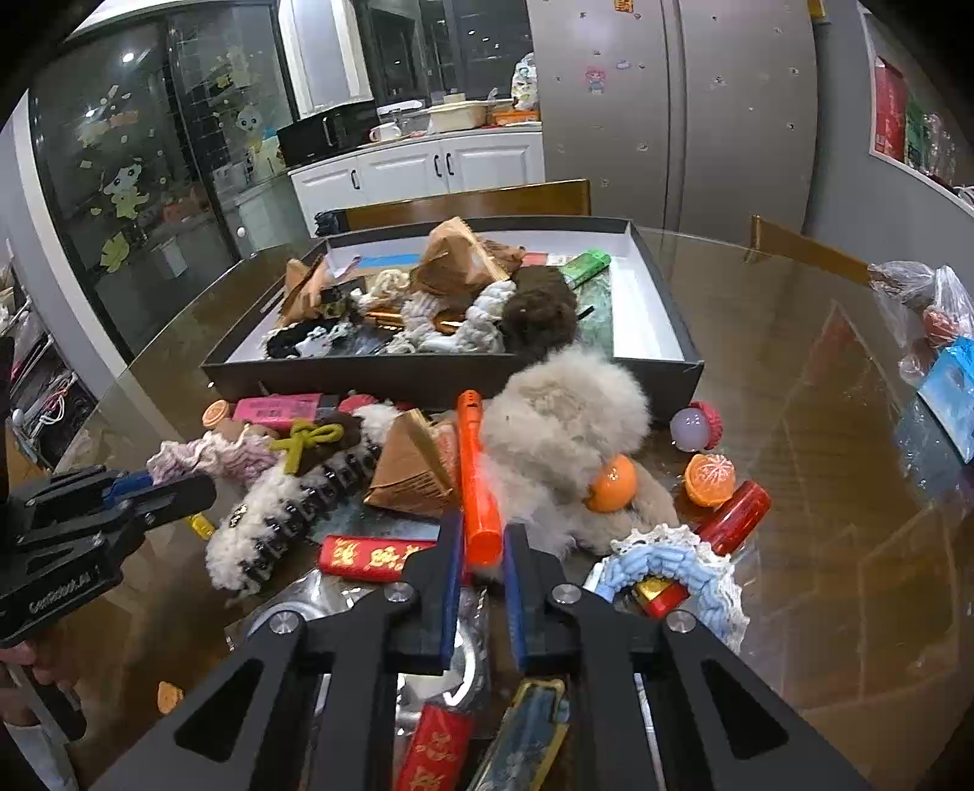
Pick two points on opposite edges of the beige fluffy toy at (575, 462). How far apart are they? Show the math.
True size ≈ 7.4 cm
Edges: (538, 363), (609, 553)
Size in pixels = √((609 − 538)² + (553 − 363)²) = 203 px
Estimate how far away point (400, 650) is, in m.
0.064
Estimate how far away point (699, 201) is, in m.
0.857
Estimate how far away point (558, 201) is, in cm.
45.7
